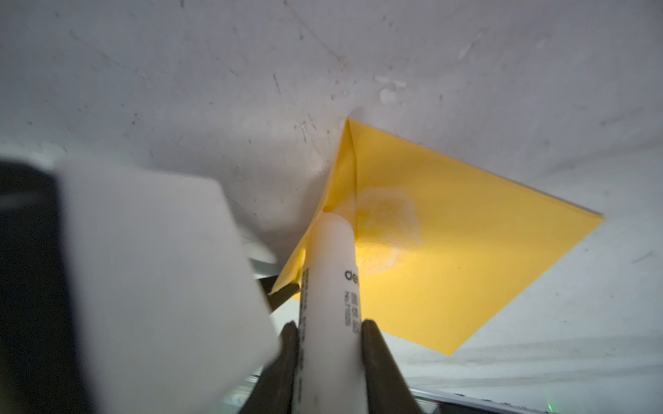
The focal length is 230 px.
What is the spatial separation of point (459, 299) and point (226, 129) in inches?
5.73

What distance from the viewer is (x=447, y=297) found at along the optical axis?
0.431 ft

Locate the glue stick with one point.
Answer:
(330,258)

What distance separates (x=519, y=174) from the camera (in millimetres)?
91

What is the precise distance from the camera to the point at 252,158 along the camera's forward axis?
0.106m

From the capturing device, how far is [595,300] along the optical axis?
11.7cm

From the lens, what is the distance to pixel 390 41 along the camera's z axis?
0.248 feet

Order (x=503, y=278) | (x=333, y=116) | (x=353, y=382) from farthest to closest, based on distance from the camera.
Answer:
(x=503, y=278) → (x=333, y=116) → (x=353, y=382)

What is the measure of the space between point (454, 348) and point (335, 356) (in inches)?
4.90

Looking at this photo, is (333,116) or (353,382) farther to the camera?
(333,116)

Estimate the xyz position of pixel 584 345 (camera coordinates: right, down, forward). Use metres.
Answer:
(0.150, 0.078, 0.135)

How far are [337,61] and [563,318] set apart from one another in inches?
6.70

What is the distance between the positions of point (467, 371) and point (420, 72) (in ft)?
0.635

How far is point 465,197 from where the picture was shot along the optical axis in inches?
3.91

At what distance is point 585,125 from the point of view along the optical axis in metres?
0.079

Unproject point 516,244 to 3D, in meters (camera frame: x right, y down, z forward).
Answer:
(0.087, 0.018, 0.107)

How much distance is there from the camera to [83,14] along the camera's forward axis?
0.282ft
